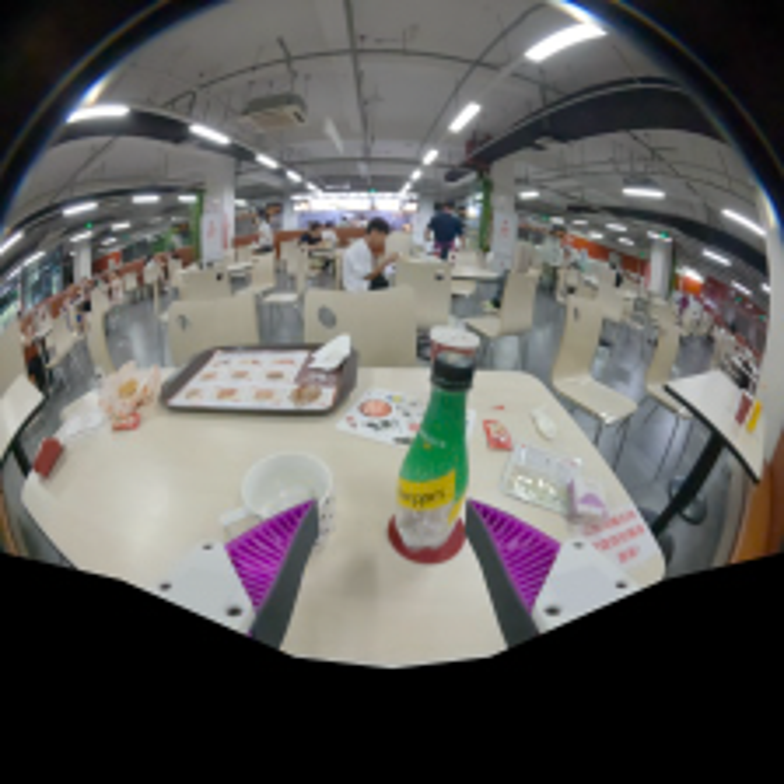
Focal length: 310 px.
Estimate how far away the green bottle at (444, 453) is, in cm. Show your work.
Physical span ≈ 3.6 cm
Edges: (410, 450), (465, 456)
Span in pixels = √((465 - 410)² + (456 - 450)²) = 55 px
Depth = focal length × physical span / span in pixels = 310 × 3.6 / 55 = 20.3 cm
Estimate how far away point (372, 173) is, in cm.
622.3
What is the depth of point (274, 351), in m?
0.713
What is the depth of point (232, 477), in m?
0.366
